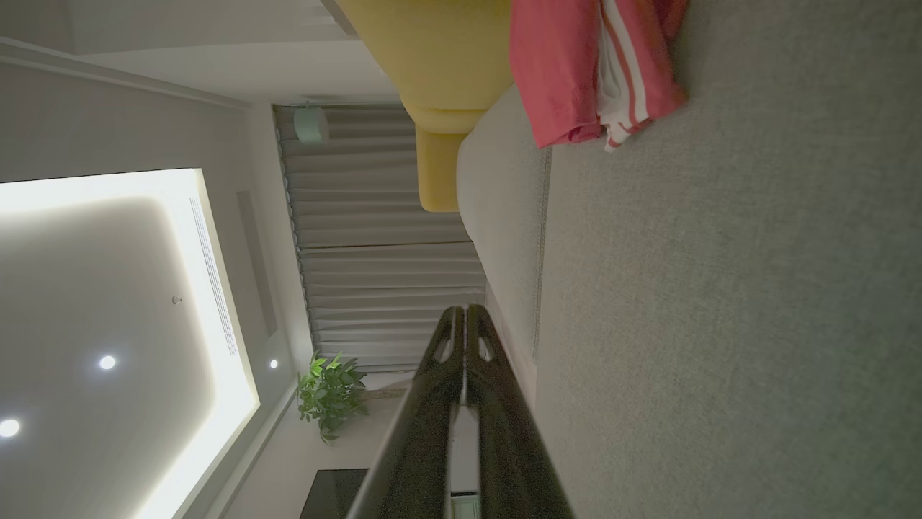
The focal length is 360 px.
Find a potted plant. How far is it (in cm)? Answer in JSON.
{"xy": [331, 386], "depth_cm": 322.9}
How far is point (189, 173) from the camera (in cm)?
231.8
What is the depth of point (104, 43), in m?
1.452
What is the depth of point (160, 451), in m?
2.009
